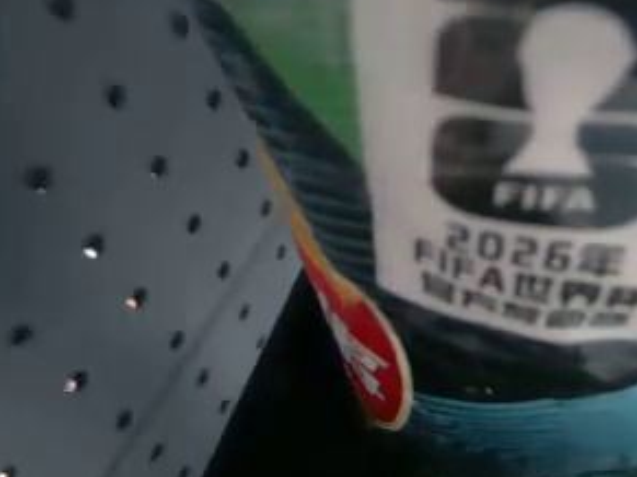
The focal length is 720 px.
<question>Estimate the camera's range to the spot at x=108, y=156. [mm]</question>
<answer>The spot at x=108, y=156 sits about 166 millimeters away.</answer>
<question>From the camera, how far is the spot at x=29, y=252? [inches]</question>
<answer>About 6.0 inches.</answer>
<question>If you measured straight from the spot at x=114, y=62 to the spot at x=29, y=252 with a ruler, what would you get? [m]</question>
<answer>Approximately 0.044 meters.</answer>
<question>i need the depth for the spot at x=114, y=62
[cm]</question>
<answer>16.3 centimeters from the camera.</answer>
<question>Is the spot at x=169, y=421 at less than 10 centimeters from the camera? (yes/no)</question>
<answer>No</answer>
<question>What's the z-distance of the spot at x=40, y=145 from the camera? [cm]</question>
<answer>I'd say 15.0 centimeters.</answer>
